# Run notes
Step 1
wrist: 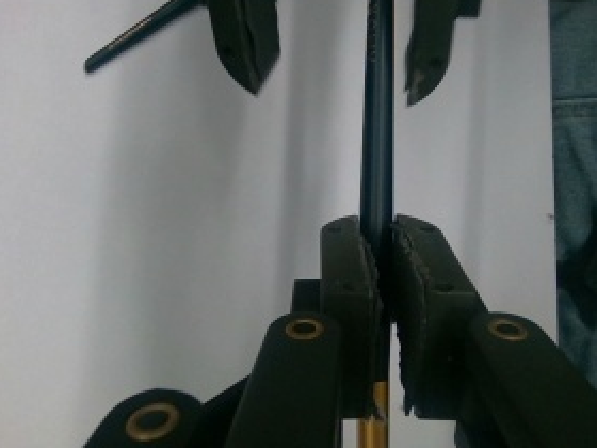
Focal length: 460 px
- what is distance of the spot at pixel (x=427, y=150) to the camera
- Roughly 195 millimeters from the viewpoint.
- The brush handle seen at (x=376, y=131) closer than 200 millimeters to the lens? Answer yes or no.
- yes
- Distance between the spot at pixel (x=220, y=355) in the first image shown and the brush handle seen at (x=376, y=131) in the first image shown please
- Close to 137 millimeters.
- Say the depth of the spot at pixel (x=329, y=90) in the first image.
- Somewhere near 206 millimeters.
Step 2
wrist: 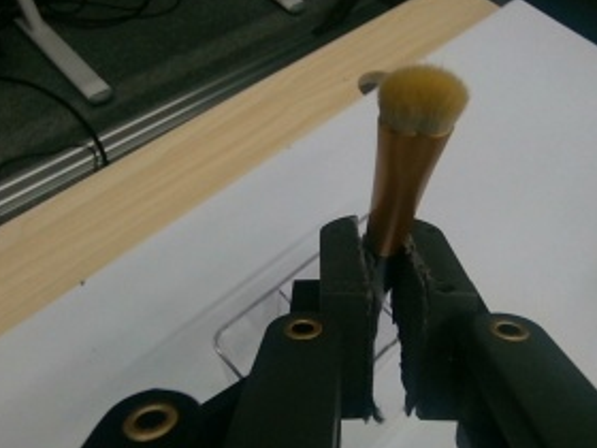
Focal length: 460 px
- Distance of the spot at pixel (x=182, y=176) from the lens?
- Approximately 424 millimeters.
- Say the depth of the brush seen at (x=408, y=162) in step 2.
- 74 millimeters or so.
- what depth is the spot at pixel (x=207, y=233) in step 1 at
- Roughly 205 millimeters.
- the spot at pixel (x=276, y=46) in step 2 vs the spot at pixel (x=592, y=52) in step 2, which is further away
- the spot at pixel (x=276, y=46) in step 2
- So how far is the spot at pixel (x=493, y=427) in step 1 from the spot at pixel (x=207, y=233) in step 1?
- They're about 159 millimeters apart.
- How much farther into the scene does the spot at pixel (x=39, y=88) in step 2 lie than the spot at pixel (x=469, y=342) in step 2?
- It's 1292 millimeters deeper.
